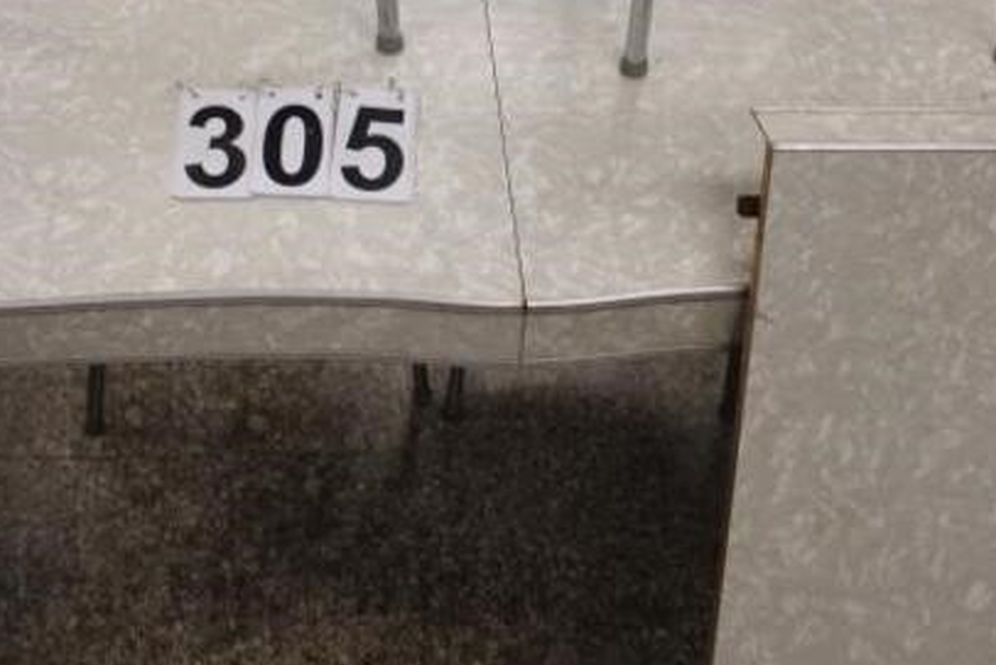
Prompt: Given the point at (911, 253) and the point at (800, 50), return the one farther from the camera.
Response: the point at (800, 50)

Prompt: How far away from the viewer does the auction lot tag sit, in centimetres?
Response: 202 cm

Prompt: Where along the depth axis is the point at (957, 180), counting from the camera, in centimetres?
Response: 187 cm

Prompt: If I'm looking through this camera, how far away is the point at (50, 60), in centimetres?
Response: 209 cm

